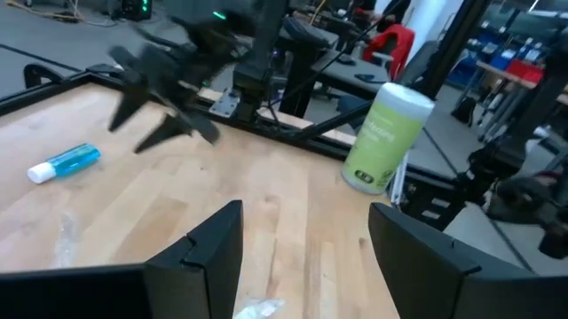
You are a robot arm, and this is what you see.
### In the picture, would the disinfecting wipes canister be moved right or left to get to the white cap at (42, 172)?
left

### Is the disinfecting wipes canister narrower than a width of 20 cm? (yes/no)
yes

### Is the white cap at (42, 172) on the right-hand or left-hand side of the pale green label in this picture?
left

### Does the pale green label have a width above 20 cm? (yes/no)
no

